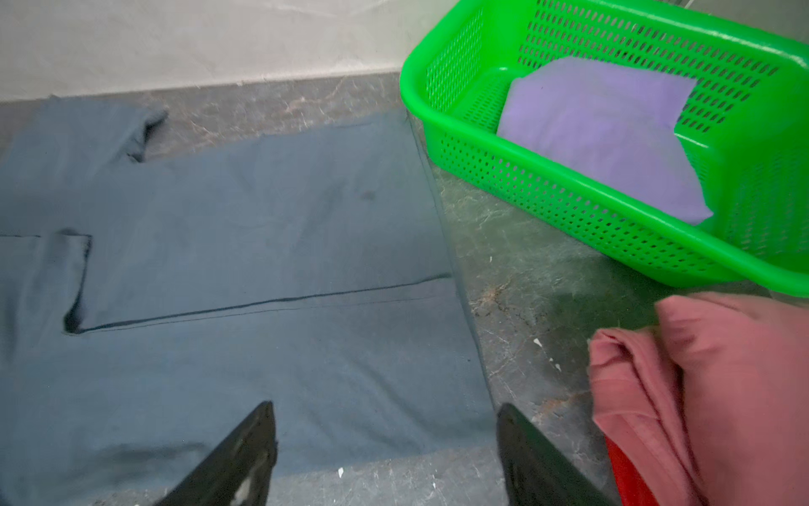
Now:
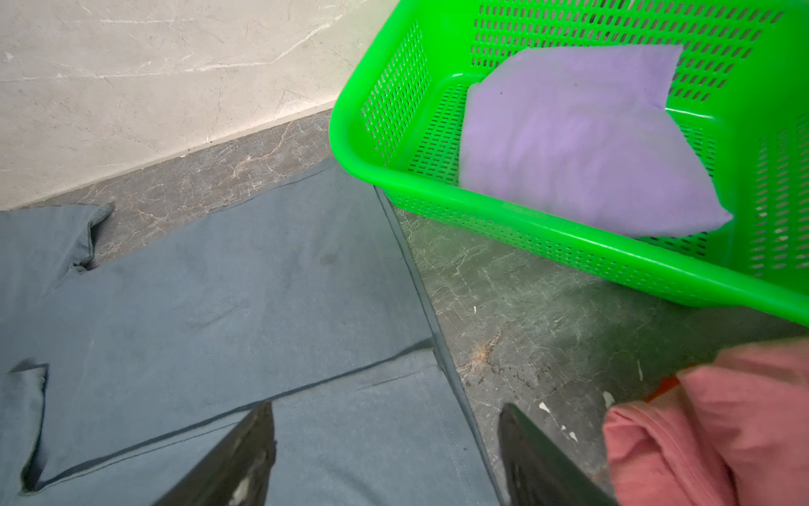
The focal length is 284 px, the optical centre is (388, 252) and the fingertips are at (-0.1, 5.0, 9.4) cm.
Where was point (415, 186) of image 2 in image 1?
[467, 131]
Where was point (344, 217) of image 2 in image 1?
[387, 164]
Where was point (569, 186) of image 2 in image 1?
[589, 170]
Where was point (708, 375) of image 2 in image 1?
[678, 300]
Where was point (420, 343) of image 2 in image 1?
[441, 274]
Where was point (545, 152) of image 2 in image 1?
[571, 143]
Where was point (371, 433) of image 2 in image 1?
[390, 337]
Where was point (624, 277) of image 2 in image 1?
[624, 242]
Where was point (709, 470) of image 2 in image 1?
[665, 377]
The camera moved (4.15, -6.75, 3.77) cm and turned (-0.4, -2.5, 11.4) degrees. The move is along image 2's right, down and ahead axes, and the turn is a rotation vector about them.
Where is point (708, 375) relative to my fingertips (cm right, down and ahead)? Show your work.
Same point in image 1: (678, 300)
Lens distortion: small
With the camera's turn undone = (678, 300) rotated by (0.4, 2.5, -11.4) degrees = (708, 238)
Shift in y = 238 - 375 = -137 px
Pixels from centre = 238 - 252 = -14 px
Depth = (focal length × move down - pixels from centre × move ahead) / shift = (284 × (-6.75) - (-14) × 3.77) / (-137) = (-1917 - (-52.78)) / (-137) = -1864.22 / (-137) = 13.6 cm
Right of the camera ≈ 15.3 cm
Down from the camera ≈ 5.5 cm
Offset = (right, down, depth) - fingertips = (15.3, 5.5, 13.6) - (-0.1, 5.0, 9.4) = (15.4, 0.5, 4.2) cm
Is that point where the fingertips would close? no
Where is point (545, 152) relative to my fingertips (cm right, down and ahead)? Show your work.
Same point in image 1: (571, 143)
Lens distortion: small
With the camera's turn undone = (571, 143) rotated by (0.4, 2.5, -11.4) degrees = (563, 101)
Shift in y = 101 - 152 = -51 px
Pixels from centre = 101 - 252 = -151 px
Depth = (focal length × move down - pixels from centre × move ahead) / shift = (284 × (-6.75) - (-151) × 3.77) / (-51) = (-1917 - (-569.27)) / (-51) = -1347.73 / (-51) = 26.4 cm
Right of the camera ≈ 14.6 cm
Down from the camera ≈ -8.8 cm
Offset = (right, down, depth) - fingertips = (14.6, -8.8, 26.4) - (-0.1, 5.0, 9.4) = (14.7, -13.8, 17.0) cm
Is that point where the fingertips would close? no
